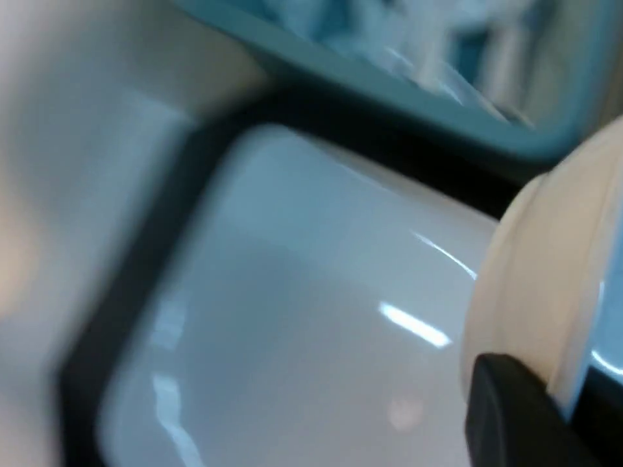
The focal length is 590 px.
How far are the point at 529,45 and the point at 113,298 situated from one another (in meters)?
0.31

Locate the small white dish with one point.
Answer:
(572, 253)

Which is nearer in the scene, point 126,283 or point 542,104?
point 542,104

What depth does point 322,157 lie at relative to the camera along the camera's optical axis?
37.1 centimetres

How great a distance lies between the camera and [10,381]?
366 mm

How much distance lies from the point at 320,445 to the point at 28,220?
23.1 cm

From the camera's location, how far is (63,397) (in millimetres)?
357

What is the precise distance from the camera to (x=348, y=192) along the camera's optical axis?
0.37 m

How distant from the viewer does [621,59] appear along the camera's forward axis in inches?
11.75

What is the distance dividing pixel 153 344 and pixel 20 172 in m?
0.13

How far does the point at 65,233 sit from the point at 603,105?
326 mm

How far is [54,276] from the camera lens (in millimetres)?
382

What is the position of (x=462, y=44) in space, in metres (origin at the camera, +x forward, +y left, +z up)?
(0.389, -0.099, 0.124)

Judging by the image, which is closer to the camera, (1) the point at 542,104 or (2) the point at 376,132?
(1) the point at 542,104

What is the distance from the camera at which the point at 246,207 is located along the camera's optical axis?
0.37 metres

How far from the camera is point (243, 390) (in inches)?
13.66

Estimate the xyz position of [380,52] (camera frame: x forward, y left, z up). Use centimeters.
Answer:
(37.7, -4.4, 11.5)
